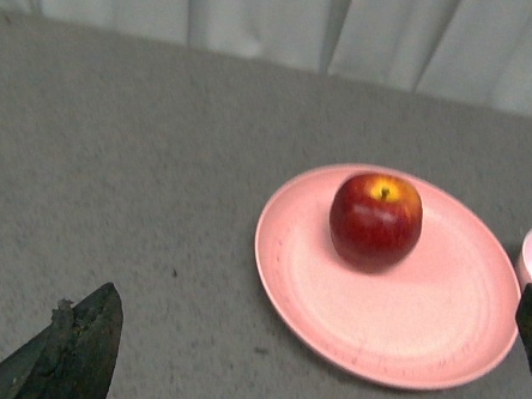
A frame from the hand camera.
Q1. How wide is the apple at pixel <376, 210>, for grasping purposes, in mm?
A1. 71 mm

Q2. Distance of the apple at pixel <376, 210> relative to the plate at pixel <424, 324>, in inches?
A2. 4.0 in

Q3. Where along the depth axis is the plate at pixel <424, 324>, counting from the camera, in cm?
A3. 38.4 cm

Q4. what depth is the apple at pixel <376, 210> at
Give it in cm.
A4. 36.7 cm

